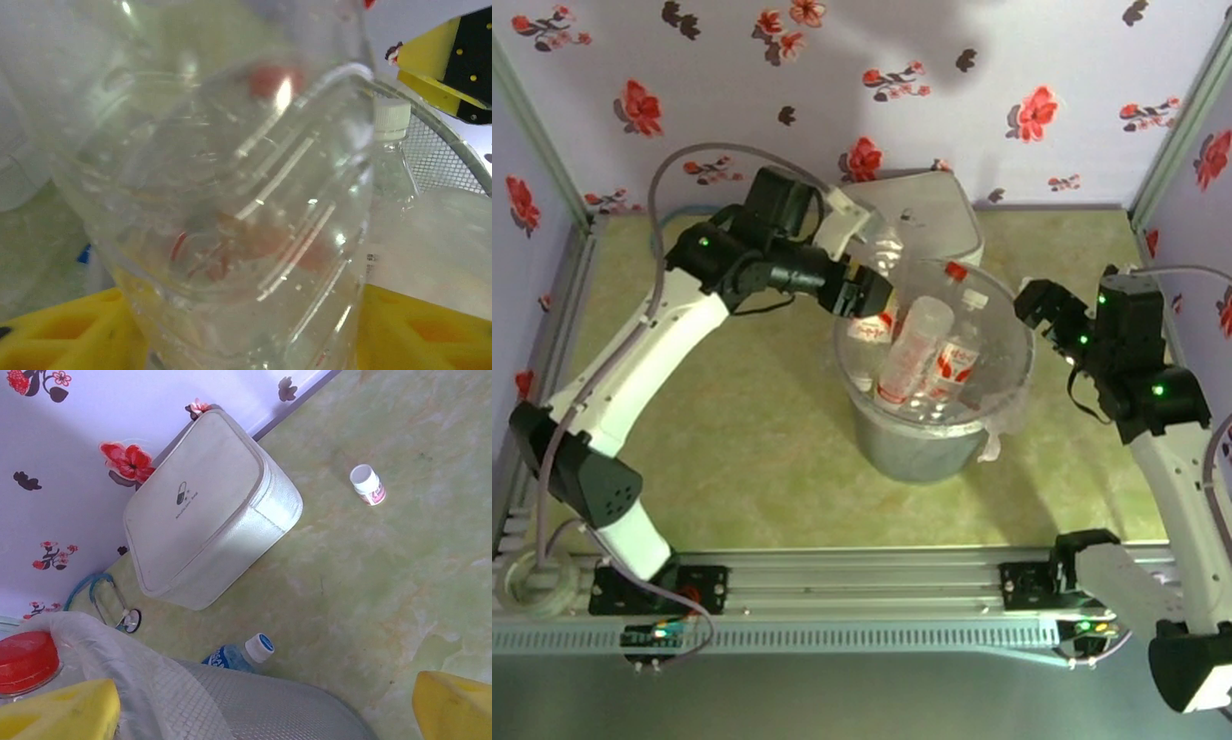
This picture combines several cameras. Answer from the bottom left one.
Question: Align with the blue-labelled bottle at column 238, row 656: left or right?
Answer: left

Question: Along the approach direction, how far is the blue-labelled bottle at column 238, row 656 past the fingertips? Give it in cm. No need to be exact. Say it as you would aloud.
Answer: twenty-three centimetres

